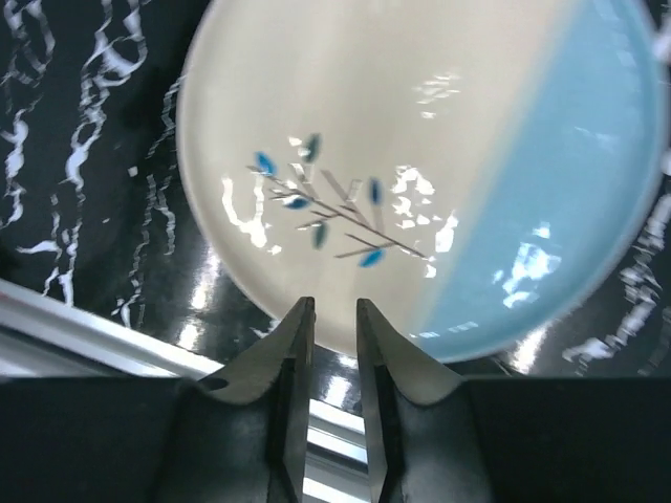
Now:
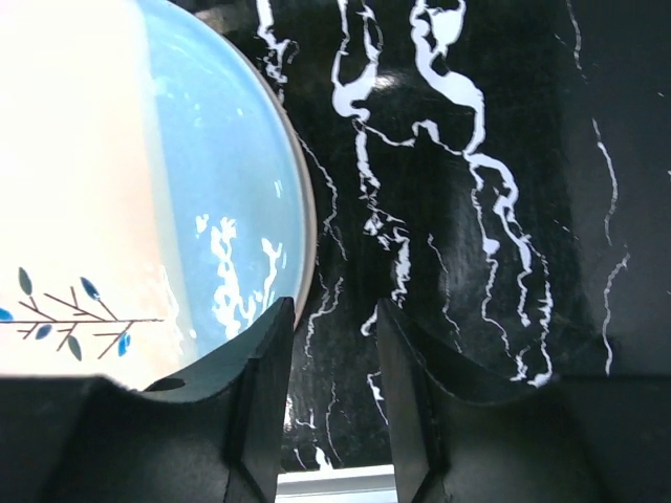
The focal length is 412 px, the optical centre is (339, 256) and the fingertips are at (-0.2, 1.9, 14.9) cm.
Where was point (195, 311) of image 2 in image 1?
[462, 266]
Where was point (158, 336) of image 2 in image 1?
[410, 269]
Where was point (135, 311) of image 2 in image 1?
[404, 236]
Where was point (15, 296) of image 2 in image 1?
[290, 156]
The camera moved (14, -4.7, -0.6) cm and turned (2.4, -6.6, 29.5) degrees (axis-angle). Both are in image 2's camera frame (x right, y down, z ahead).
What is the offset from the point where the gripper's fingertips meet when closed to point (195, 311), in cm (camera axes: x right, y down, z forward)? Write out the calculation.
Same point in image 1: (462, 266)
Lens distortion: small
With the camera's turn undone = (462, 266) rotated by (-2.4, 6.6, -29.5) degrees = (506, 207)
Parallax in x = 506 − 195 = 311 px
Pixels from centre = 506 − 339 = 167 px
Depth = (focal length × move right − pixels from centre × move ahead) / parallax = (412 × 14 − 167 × (-0.6)) / 311 = (5768 − (-100.2)) / 311 = 5868.2 / 311 = 18.9 cm
Right of the camera = (x − centre x) × depth / focal length = (195 − 339) × 18.9 / 412 = -6.6 cm
Down from the camera = (y − centre y) × depth / focal length = (311 − 256) × 18.9 / 412 = 2.5 cm
Offset = (right, down, depth) − fingertips = (-6.6, 2.5, 18.9) − (-0.2, 1.9, 14.9) = (-6.4, 0.6, 4.0) cm
Between the fingers? no
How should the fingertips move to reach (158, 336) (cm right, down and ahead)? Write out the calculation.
Same point in image 1: (410, 269)
Lens distortion: small
With the camera's turn undone = (410, 269) rotated by (-2.4, 6.6, -29.5) degrees = (460, 236)
Parallax in x = 460 − 158 = 302 px
Pixels from centre = 460 − 339 = 121 px
Depth = (focal length × move right − pixels from centre × move ahead) / parallax = (412 × 14 − 121 × (-0.6)) / 302 = (5768 − (-72.6)) / 302 = 5840.6 / 302 = 19.3 cm
Right of the camera = (x − centre x) × depth / focal length = (158 − 339) × 19.3 / 412 = -8.5 cm
Down from the camera = (y − centre y) × depth / focal length = (336 − 256) × 19.3 / 412 = 3.7 cm
Offset = (right, down, depth) − fingertips = (-8.5, 3.7, 19.3) − (-0.2, 1.9, 14.9) = (-8.3, 1.8, 4.4) cm
Between the fingers? no
